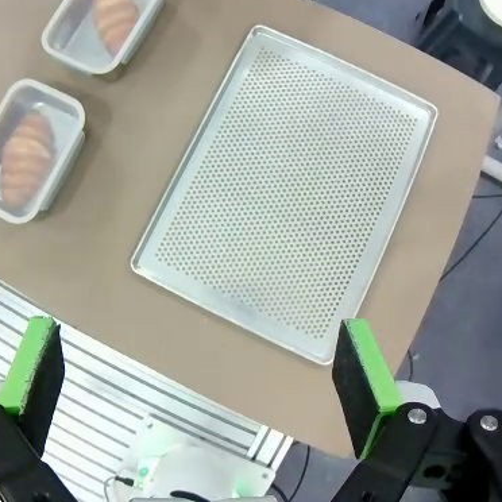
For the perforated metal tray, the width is 30.8 centimetres.
